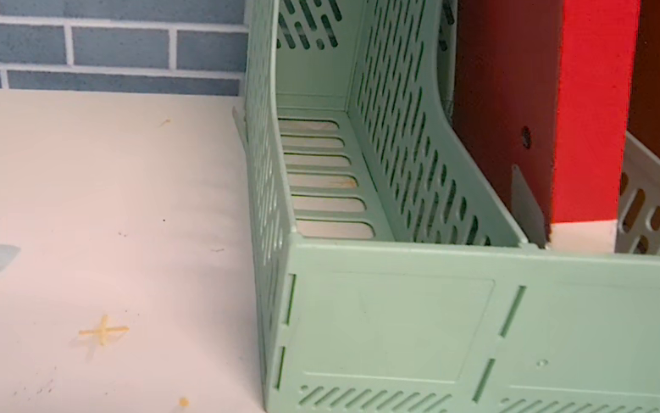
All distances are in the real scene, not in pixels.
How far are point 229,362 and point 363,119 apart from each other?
0.642 ft

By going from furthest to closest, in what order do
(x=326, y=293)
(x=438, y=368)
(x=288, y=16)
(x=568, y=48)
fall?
(x=288, y=16) → (x=438, y=368) → (x=326, y=293) → (x=568, y=48)

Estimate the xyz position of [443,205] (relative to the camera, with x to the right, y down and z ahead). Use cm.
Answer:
(4.7, -0.2, 28.0)

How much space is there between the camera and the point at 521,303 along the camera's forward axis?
23.3cm

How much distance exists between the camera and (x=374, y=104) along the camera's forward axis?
0.38 metres

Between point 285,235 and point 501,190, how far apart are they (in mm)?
97

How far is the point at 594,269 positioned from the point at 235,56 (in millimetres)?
310

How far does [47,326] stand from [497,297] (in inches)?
7.59

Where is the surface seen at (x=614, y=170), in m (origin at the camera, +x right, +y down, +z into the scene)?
(0.087, -0.013, 0.211)

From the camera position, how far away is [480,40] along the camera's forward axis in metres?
0.26

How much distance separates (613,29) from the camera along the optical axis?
18.8 centimetres

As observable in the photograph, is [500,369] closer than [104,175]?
Yes

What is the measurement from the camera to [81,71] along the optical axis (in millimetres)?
441

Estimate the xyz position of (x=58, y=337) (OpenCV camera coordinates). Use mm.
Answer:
(-126, 58, 254)

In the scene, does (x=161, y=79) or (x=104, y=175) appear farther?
(x=161, y=79)

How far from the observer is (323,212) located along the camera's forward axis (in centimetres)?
34.7

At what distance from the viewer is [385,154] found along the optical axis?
0.36 meters

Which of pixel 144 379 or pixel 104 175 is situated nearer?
pixel 144 379

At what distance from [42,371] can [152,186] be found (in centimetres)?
13.3

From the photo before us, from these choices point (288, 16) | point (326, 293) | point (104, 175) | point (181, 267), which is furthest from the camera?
point (288, 16)

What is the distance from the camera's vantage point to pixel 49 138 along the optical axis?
0.37 metres

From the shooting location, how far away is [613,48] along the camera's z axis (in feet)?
0.63

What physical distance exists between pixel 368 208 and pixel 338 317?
14.0 centimetres
